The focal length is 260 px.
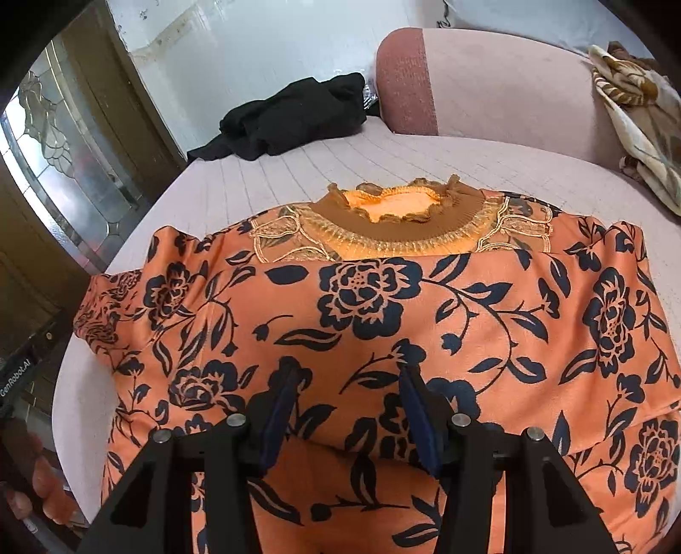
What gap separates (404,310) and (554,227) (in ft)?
0.540

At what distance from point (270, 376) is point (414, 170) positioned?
0.883 feet

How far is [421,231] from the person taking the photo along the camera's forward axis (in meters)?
0.202

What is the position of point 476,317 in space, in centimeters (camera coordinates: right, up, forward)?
(7.8, -1.1, 14.2)

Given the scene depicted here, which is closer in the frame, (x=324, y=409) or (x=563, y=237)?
(x=324, y=409)

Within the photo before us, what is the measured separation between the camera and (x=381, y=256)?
0.644 feet

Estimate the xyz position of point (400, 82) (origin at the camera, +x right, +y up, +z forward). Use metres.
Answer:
(0.093, 0.365, 0.318)

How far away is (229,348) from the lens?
0.165 m

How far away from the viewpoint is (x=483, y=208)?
0.653ft

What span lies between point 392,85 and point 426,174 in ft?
0.769

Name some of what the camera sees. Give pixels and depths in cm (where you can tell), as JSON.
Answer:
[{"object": "crumpled black garment", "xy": [294, 115], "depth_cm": 33.9}, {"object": "pink bolster", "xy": [409, 81], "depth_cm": 30.9}, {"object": "patterned blanket", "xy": [639, 128]}, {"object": "pale quilted cushion", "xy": [273, 179], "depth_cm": 33.4}]

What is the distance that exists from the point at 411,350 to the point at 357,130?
0.397 m

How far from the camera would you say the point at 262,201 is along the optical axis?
304 mm

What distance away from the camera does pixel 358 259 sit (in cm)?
20.0

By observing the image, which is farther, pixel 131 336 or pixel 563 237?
pixel 131 336

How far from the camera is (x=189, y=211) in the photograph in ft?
1.184

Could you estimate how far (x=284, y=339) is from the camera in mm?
161

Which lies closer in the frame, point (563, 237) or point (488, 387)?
point (488, 387)
